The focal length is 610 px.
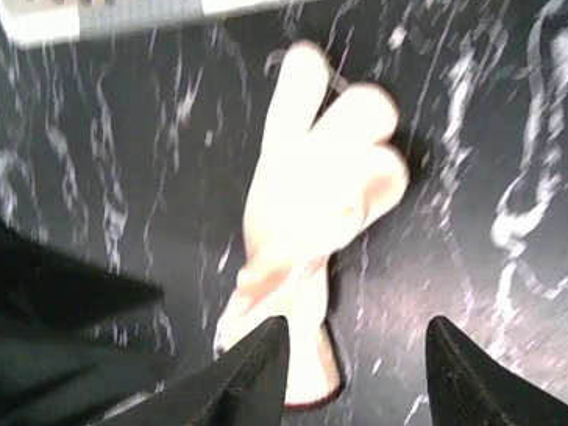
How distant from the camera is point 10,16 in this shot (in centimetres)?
32.6

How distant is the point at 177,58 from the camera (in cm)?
37.8

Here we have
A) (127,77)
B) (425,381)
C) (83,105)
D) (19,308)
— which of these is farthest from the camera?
(83,105)

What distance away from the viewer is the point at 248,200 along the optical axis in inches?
13.69

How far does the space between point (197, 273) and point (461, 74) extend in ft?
0.703

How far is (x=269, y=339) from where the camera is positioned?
122 mm

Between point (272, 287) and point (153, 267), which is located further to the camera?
point (153, 267)

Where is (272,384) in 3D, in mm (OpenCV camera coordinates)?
(-2, 33, 117)

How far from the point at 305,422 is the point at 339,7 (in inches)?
9.14

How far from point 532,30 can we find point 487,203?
2.93 inches

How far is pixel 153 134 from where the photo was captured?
40.4 cm

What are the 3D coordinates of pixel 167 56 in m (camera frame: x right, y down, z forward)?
(-0.068, -0.093, 0.384)

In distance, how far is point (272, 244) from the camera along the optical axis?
336 mm

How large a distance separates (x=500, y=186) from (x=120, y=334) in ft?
1.032

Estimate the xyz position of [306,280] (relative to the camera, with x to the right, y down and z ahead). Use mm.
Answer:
(13, 36, 329)

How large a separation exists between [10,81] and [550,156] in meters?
0.416

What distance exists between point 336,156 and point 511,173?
88mm

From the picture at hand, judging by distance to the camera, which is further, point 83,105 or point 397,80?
point 83,105

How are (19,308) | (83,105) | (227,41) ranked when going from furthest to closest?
1. (83,105)
2. (227,41)
3. (19,308)

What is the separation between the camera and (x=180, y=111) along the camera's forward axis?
1.262ft

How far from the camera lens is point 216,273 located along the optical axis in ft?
1.272

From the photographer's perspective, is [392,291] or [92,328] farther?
[92,328]

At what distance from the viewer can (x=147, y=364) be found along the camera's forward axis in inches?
11.05
